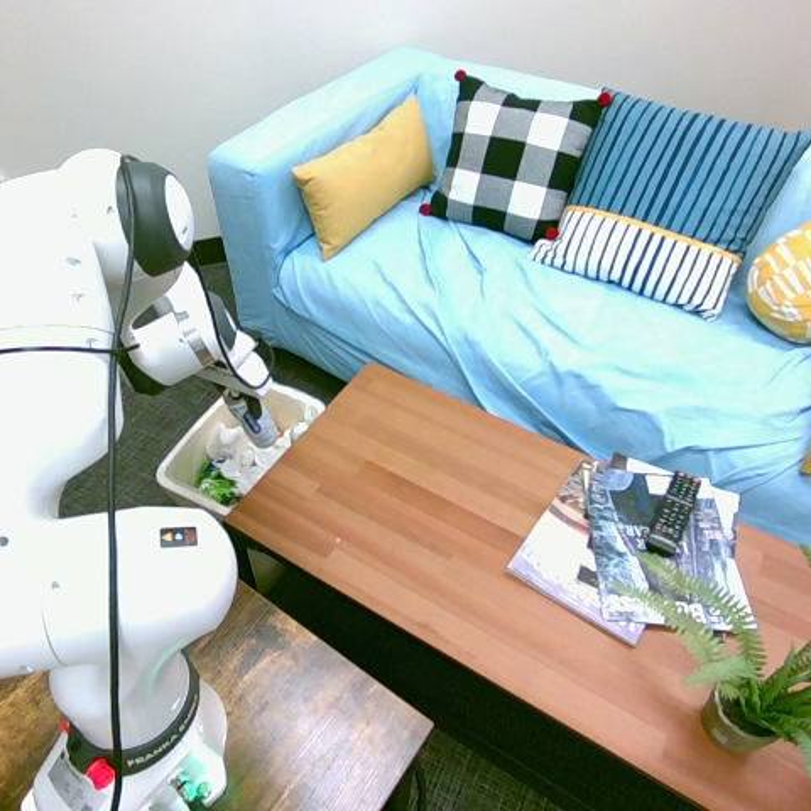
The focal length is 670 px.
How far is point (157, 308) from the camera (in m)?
0.827
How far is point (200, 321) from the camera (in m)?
0.972
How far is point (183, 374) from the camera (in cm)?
98.8
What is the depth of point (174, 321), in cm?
97.2
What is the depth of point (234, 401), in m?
1.268
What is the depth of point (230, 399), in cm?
125.9
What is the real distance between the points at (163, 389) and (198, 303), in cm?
13.6
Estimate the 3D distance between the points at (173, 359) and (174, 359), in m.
0.002
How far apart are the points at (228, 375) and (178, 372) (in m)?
0.175
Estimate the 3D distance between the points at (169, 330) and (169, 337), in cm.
1.1
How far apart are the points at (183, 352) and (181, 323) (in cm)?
4.2
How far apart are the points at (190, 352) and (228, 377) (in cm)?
18.5
